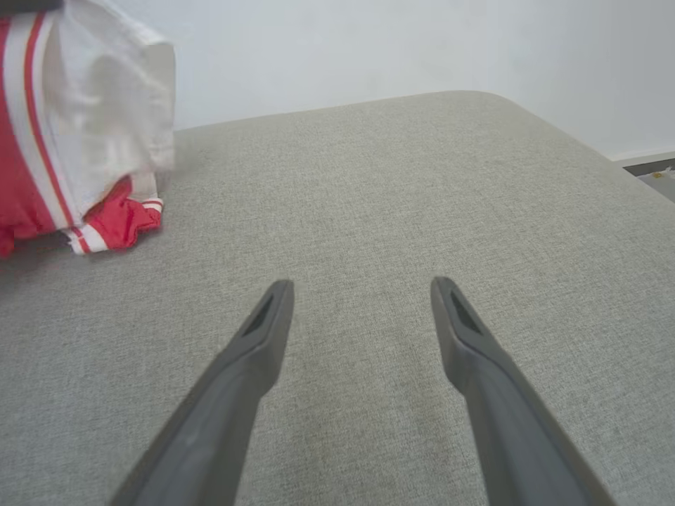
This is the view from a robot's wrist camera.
Depth to point [110, 370], please. Answer: It's about 0.18 meters away.
Compute the depth of point [566, 238] in camera coordinates. Answer: Its depth is about 0.22 meters.
I'm trying to tell which is farther from the camera, point [268, 452] or point [612, 225]. Answer: Point [612, 225] lies farther out.
Given point [316, 374] and point [336, 222], return the one closer to the camera. Answer: I'd say point [316, 374].
Would you say point [65, 392] sits under 0.4 meters away from the camera? Answer: Yes
Could you work out the distance between point [612, 225] and point [110, 370]? Answer: Estimated: 0.33 meters.
